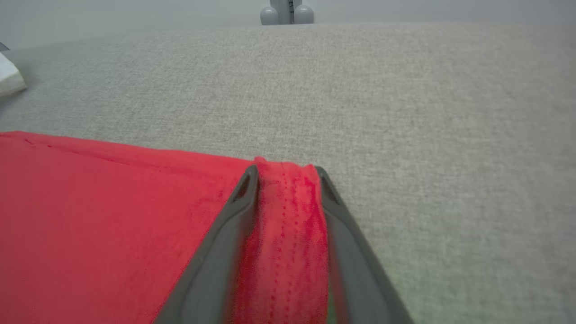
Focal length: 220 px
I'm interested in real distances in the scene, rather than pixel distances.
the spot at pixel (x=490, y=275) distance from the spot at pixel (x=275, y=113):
11.7 centimetres.
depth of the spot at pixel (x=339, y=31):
17.0 centimetres.
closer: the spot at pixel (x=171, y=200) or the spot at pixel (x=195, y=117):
The spot at pixel (x=171, y=200).
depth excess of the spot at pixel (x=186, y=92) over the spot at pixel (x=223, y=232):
7.2 centimetres.
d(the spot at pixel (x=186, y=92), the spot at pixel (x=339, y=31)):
12.4 centimetres.
